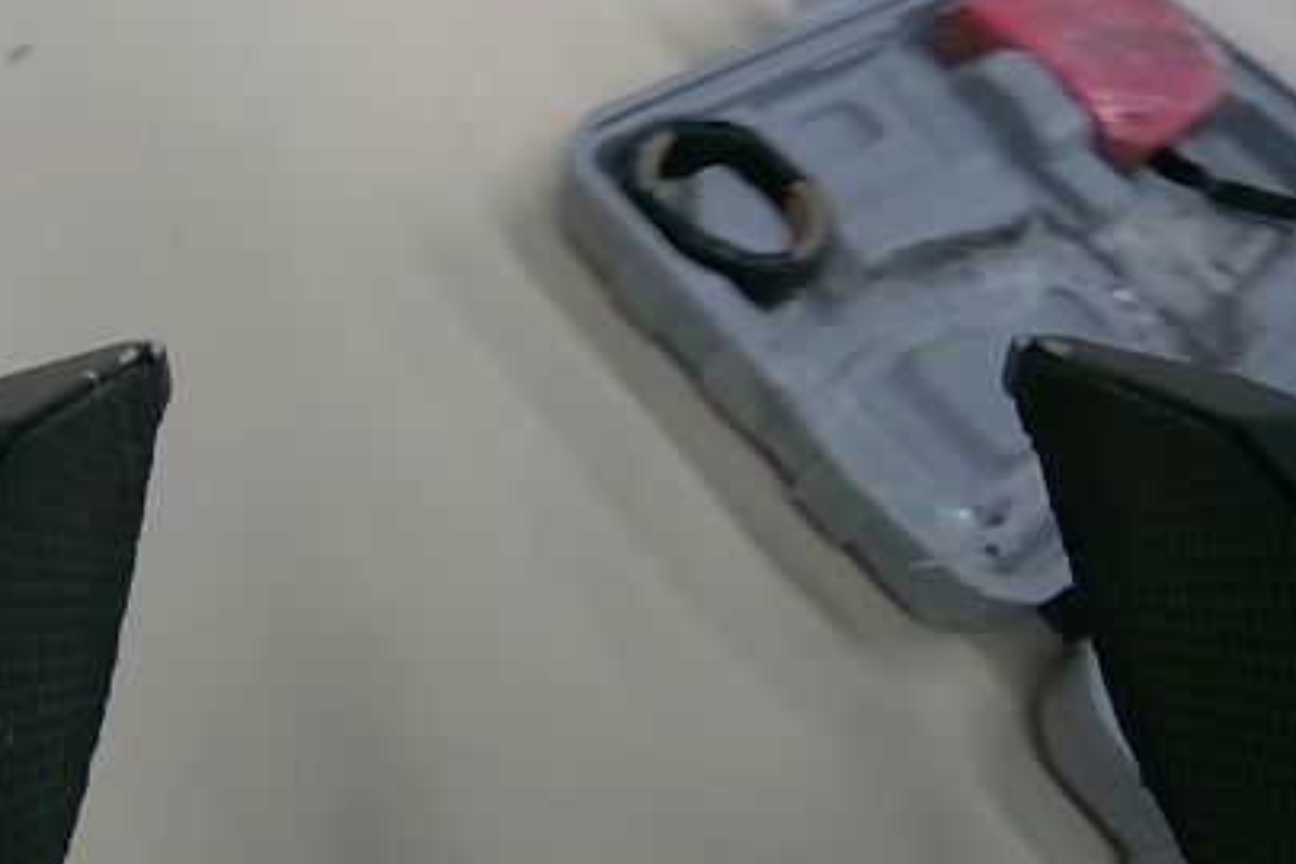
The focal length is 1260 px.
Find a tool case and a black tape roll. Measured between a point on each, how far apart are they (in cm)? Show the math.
Tool case: at (987, 225), depth ≈ 26.6 cm
Black tape roll: at (673, 148), depth ≈ 25.6 cm
Gap across the image ≈ 7.0 cm
Depth gap = 26.6 − 25.6 = 1.0 cm
Straight-line distance = √(gap across the image² + depth gap²) = √(7.0² + 1.0²) = 7.1 cm
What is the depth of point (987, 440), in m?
0.23
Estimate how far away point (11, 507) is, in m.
0.07
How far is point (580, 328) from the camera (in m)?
0.24
